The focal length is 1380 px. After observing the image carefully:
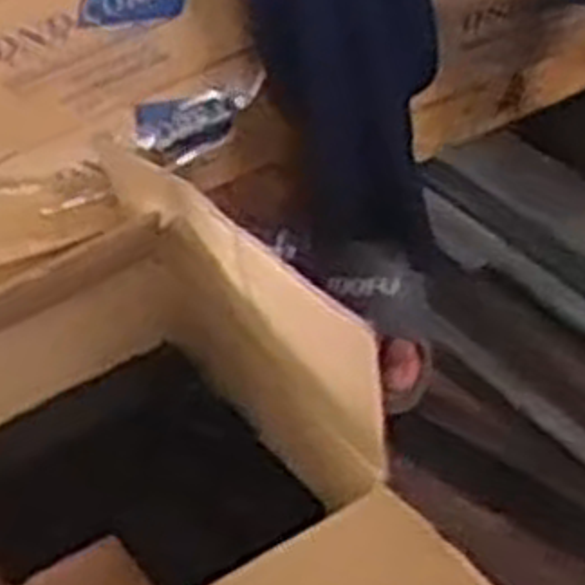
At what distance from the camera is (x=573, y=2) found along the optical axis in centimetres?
115.8

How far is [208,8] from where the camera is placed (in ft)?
3.29

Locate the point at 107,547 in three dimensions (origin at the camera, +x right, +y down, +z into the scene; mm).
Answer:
(-138, 190, 1040)

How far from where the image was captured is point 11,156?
1.01 metres

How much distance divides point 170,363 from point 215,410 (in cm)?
5.4

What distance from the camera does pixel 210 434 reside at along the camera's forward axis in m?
1.13

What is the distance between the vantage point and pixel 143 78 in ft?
3.33

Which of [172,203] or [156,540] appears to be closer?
[172,203]

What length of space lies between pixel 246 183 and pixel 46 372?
0.22m

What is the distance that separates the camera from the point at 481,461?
3.485 ft

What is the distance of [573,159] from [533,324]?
8.84 inches

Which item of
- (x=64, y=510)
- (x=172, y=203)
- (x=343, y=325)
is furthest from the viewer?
(x=64, y=510)

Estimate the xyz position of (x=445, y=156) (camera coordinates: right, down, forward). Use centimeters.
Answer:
(14.0, -12.5, 126.7)

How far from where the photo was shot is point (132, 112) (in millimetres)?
1024

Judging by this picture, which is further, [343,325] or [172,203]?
[172,203]

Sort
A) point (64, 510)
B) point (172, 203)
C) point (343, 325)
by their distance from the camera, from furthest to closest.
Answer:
point (64, 510), point (172, 203), point (343, 325)

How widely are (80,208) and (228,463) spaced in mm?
238

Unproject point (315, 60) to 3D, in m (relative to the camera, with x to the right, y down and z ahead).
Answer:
(0.018, -0.181, 1.072)

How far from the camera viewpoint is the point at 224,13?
3.329ft

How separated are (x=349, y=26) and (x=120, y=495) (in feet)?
1.36

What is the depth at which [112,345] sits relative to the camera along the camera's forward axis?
1.12 metres

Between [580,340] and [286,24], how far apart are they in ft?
1.15

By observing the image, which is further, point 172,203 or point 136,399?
point 136,399
